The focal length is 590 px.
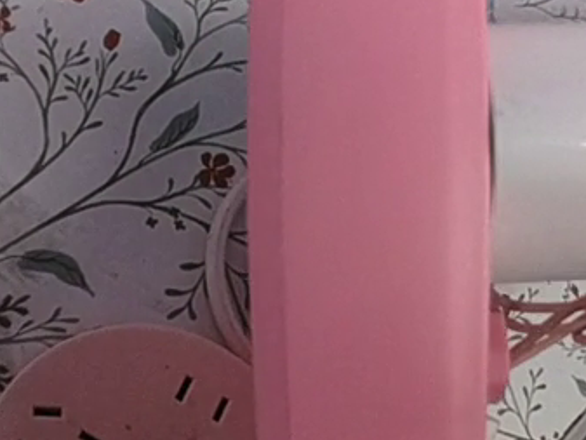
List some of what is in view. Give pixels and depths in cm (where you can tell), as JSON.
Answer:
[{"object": "coiled white cable", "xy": [218, 277]}, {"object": "pink socket block", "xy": [364, 174], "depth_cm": 6.7}]

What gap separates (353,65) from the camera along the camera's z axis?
0.067 metres

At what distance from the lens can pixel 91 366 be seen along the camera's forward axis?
154 millimetres

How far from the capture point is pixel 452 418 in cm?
6.7

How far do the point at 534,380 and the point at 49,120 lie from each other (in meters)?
0.246

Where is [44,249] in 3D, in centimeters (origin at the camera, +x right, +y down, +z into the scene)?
(-8.3, 1.0, 18.6)

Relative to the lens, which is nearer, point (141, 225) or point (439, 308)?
point (439, 308)

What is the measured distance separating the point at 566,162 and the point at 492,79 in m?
0.014

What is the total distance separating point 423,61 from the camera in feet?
0.214

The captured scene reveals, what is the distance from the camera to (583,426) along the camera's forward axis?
0.276 meters

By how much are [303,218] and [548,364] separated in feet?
0.840

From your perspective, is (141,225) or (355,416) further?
(141,225)

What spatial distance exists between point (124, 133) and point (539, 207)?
0.173 metres

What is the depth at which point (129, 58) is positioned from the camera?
0.723 feet

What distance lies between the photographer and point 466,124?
0.213 ft

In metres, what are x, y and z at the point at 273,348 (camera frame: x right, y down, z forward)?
(-0.003, 0.016, 0.072)

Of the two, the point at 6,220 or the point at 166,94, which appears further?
the point at 166,94

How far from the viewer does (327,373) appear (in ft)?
0.229
